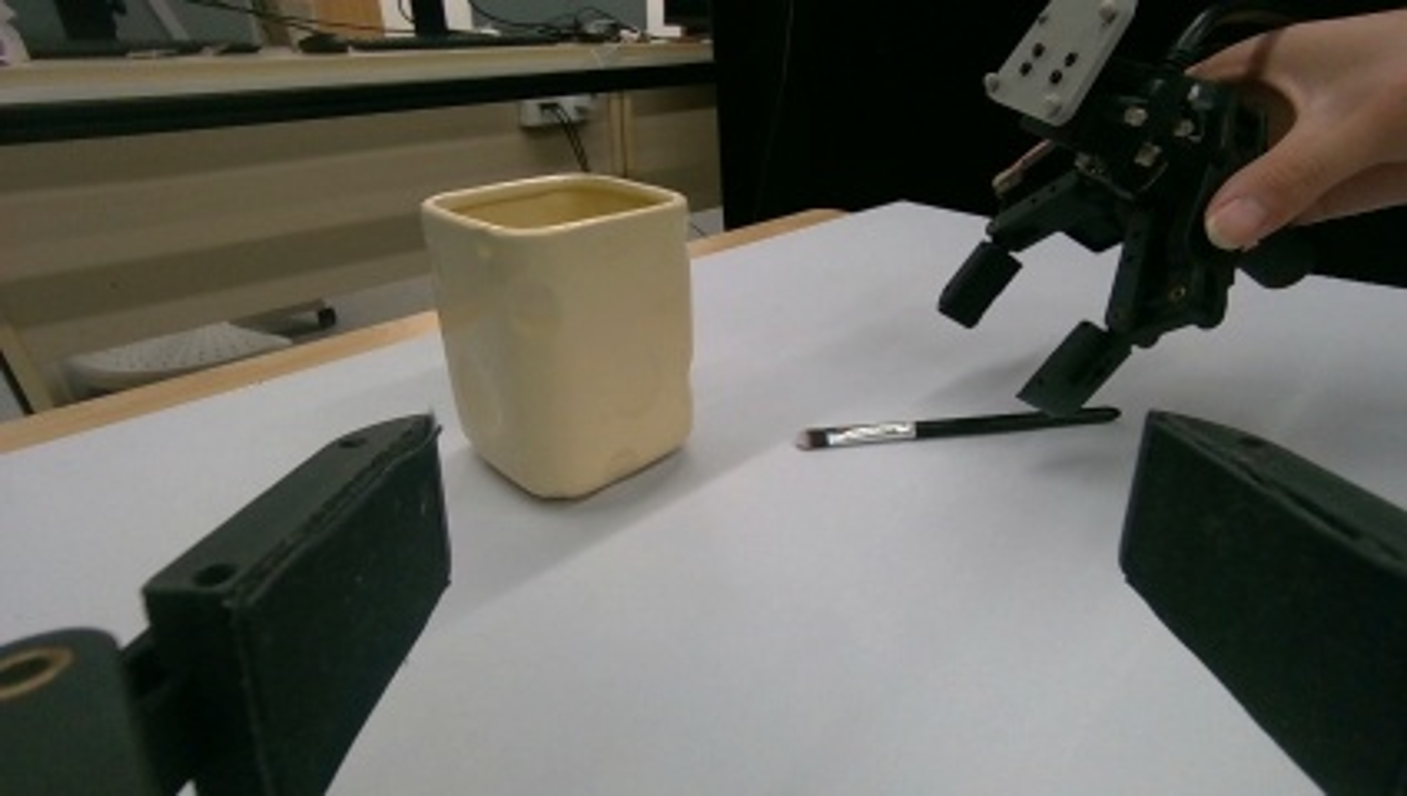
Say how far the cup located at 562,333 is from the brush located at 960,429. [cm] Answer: 18.9cm.
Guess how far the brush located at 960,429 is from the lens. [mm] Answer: 331mm.
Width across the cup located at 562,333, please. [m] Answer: 0.098m.
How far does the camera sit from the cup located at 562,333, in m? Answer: 0.250m.
